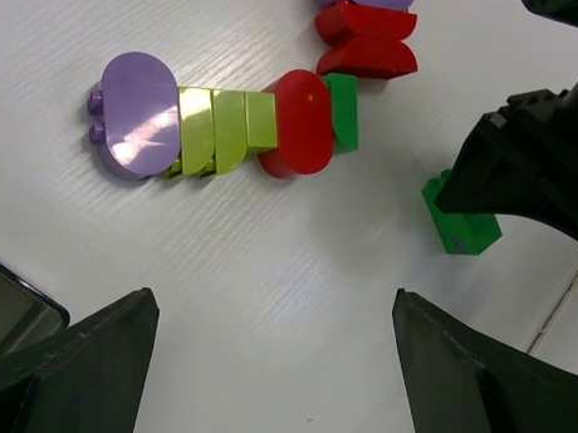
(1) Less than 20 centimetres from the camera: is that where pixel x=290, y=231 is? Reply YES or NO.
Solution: NO
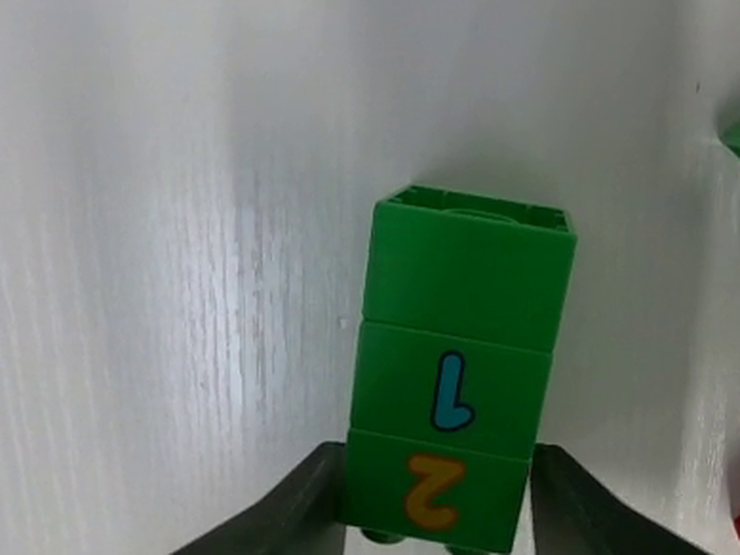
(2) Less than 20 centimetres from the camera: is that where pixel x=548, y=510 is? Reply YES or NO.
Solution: YES
